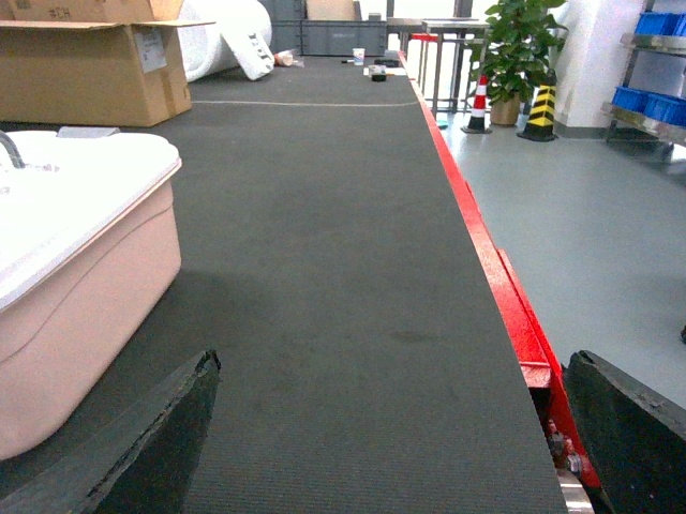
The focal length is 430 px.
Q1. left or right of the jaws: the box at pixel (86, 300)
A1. left

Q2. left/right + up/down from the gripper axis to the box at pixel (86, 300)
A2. left: 21.2 centimeters / down: 11.5 centimeters

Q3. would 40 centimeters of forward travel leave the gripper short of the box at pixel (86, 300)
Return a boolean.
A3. false

